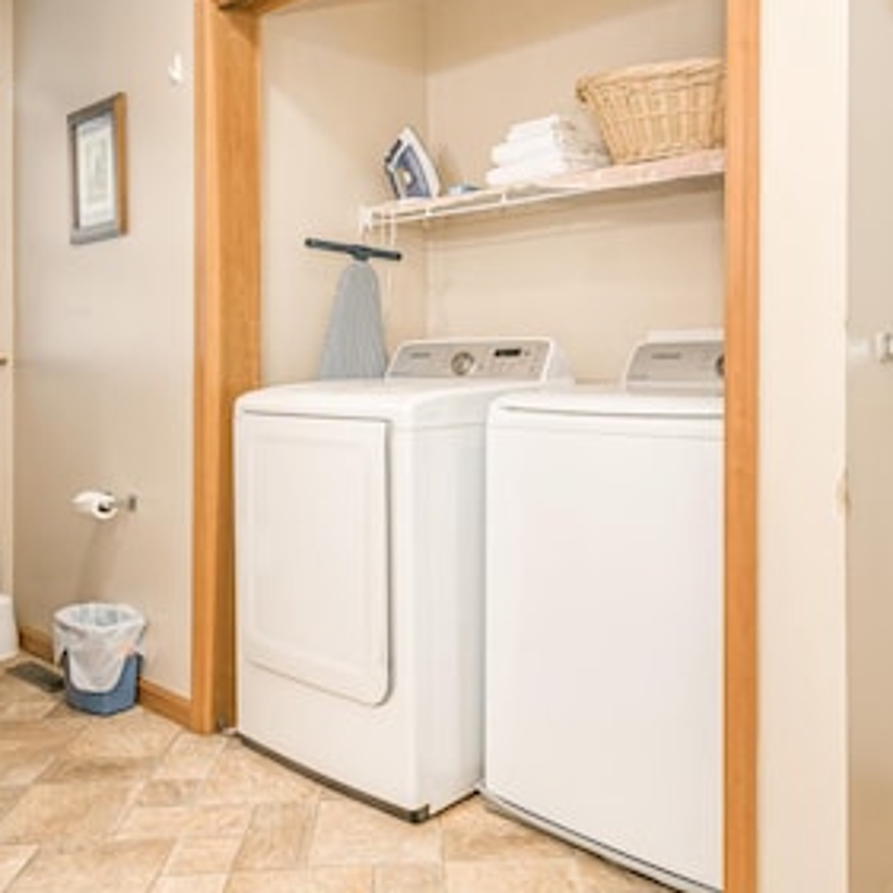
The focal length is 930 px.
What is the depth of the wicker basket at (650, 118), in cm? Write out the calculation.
Edge pixels: (574, 95), (725, 72)
Real span ≈ 34.7 cm
Span in the image = √((725 − 574)² + (95 − 72)²) = 153 px
Distance = focal length × real span ÷ span in the image = 930 × 34.7 ÷ 153 = 210.9 cm
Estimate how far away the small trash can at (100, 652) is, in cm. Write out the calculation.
Edge pixels: (100, 602), (100, 715)
Real span ≈ 33.4 cm
Span in the image = 715 − 602 = 113 px
Distance = focal length × real span ÷ span in the image = 930 × 33.4 ÷ 113 = 274.9 cm
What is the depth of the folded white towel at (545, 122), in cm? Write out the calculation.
Edge pixels: (503, 136), (598, 134)
Real span ≈ 24.8 cm
Span in the image = √((598 − 503)² + (136 − 134)²) = 95 px
Distance = focal length × real span ÷ span in the image = 930 × 24.8 ÷ 95 = 242.8 cm
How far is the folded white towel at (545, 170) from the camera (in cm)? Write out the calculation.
Edge pixels: (486, 179), (606, 158)
Real span ≈ 31.5 cm
Span in the image = √((606 − 486)² + (179 − 158)²) = 122 px
Distance = focal length × real span ÷ span in the image = 930 × 31.5 ÷ 122 = 240.1 cm
